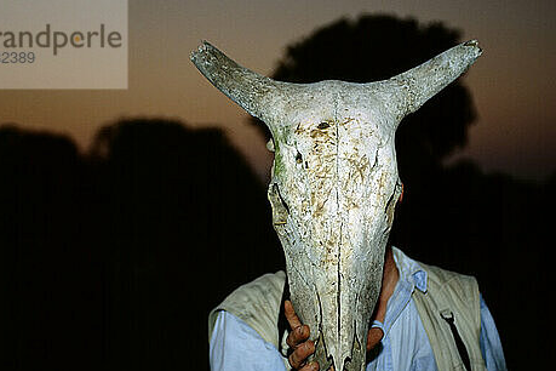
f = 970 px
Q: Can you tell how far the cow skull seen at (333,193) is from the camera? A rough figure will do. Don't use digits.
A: one hundred twenty-nine centimetres
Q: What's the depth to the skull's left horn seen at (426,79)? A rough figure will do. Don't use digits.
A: one hundred forty-six centimetres
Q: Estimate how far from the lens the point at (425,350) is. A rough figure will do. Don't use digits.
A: one hundred seventy-one centimetres
